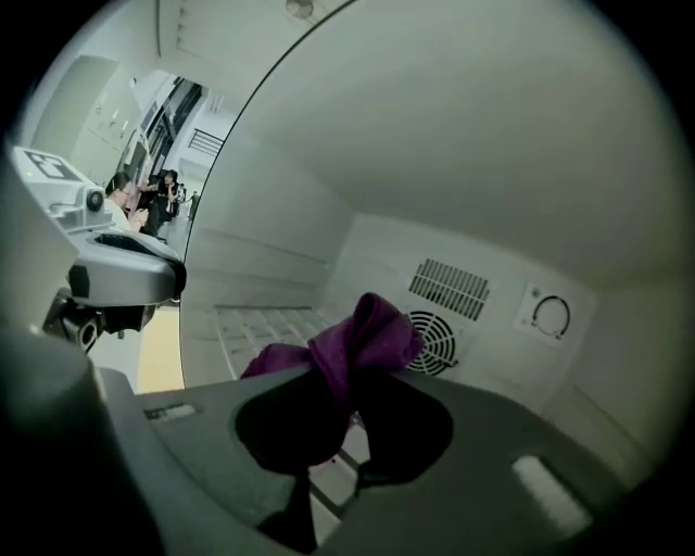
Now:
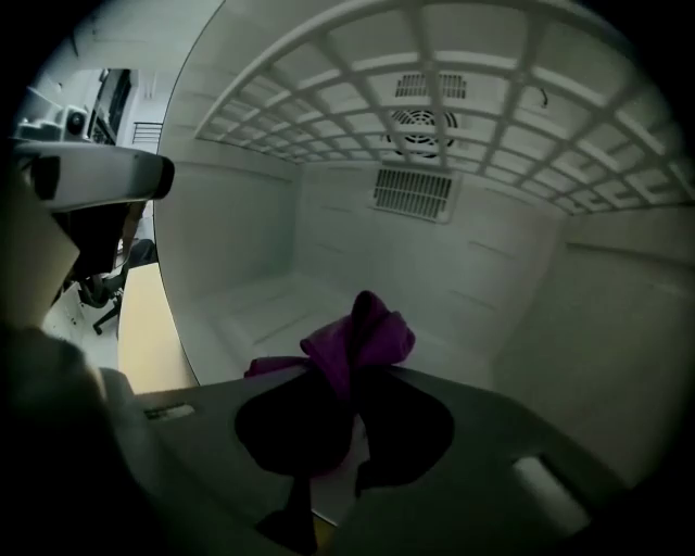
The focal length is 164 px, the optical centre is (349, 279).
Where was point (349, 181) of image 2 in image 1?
hidden
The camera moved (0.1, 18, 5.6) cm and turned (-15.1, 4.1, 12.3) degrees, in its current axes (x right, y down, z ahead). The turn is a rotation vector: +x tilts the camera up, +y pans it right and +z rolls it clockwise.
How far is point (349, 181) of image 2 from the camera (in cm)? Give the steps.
Same point in image 1: hidden, so can't triangulate
Depth by eye ≈ 20.6 cm
